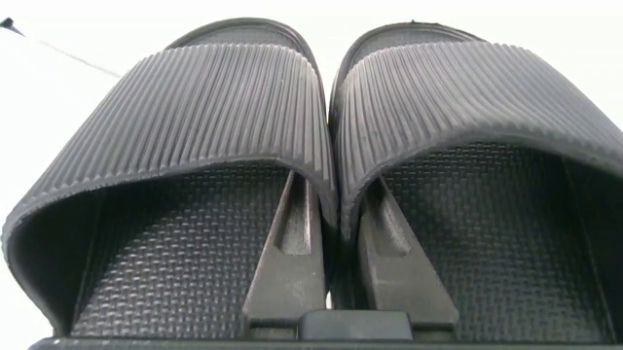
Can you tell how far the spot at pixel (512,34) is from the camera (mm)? 287 millimeters
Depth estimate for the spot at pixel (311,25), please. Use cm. 30.2 centimeters
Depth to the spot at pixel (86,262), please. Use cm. 8.7 centimeters
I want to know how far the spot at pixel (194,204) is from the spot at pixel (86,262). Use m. 0.032 meters
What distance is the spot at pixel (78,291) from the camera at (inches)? 3.3 inches
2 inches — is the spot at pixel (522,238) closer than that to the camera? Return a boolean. False
